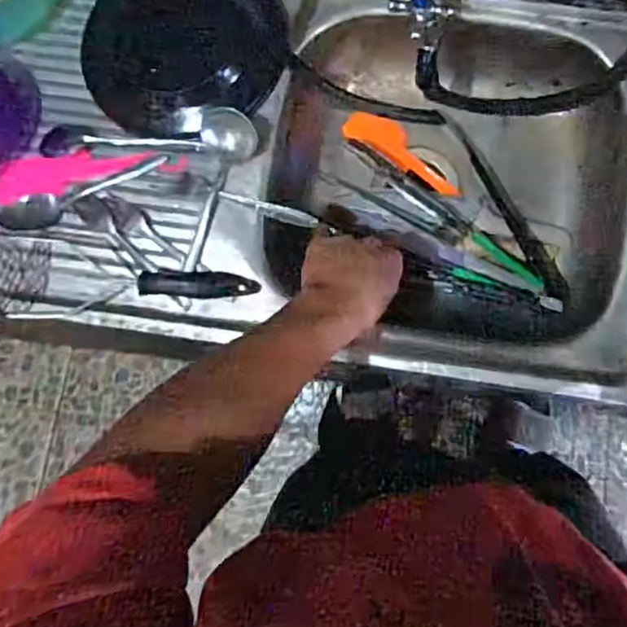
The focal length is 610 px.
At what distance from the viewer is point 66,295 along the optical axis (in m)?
0.679

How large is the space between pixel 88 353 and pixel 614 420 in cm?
112.9

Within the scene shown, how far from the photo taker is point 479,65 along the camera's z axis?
67.4 cm

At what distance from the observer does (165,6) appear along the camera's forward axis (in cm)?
63.3

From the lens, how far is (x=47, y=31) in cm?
68.9

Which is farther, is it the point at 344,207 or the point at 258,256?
the point at 344,207

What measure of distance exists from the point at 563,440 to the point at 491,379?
0.840 m

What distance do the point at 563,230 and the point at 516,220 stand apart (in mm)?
60

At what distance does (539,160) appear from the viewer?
682mm

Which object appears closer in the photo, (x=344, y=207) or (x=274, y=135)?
(x=274, y=135)

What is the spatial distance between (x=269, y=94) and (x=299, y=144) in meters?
0.070

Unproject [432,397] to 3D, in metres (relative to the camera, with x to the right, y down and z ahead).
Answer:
(0.116, 0.073, 0.585)

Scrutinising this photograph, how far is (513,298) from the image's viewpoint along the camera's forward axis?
63.5 centimetres

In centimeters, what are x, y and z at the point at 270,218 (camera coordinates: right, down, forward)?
(-3.9, -10.1, 63.0)

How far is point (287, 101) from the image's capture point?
0.641 m

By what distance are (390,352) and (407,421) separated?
0.063m

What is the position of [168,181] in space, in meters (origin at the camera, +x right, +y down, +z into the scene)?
(-0.143, -0.142, 0.647)

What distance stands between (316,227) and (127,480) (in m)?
0.326

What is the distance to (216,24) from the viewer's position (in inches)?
24.80

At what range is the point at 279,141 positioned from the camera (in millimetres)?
645

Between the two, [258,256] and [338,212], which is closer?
[258,256]
